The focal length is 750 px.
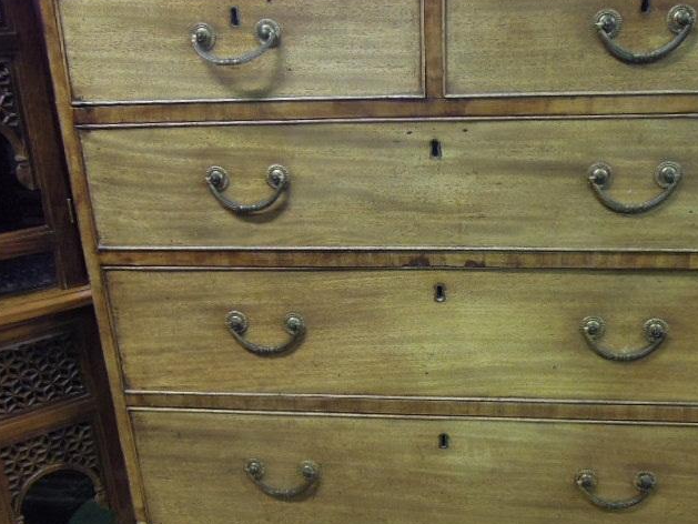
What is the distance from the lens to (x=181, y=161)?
1.06 meters

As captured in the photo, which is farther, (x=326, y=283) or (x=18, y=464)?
(x=18, y=464)

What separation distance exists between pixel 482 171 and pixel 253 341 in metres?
0.41

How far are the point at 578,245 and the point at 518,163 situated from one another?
0.44 feet

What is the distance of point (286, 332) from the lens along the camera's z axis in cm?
109

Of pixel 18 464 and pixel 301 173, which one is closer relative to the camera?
pixel 301 173

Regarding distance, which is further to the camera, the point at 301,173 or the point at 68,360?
the point at 68,360

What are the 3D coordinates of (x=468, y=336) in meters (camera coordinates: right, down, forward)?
(0.17, 0.11, 1.04)

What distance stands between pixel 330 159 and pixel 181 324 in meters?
0.34

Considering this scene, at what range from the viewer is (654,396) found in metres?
1.01

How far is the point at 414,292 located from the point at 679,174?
378 millimetres

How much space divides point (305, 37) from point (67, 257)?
58 centimetres

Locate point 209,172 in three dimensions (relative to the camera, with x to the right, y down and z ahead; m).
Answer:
(-0.19, -0.12, 1.05)

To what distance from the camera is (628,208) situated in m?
0.94

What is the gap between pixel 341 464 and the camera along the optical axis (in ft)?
3.73

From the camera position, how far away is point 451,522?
113 cm

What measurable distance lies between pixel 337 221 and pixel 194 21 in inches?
12.2

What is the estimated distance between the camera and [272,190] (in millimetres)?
1038

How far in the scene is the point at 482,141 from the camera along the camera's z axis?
0.96 meters

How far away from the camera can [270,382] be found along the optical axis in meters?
1.12

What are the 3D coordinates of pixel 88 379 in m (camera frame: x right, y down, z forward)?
(-0.45, 0.20, 1.33)
